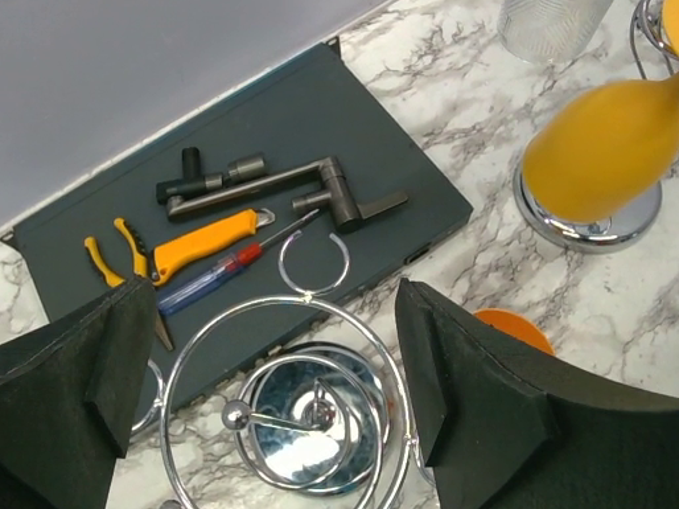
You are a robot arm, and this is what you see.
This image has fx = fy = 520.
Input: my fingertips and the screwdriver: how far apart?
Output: 39cm
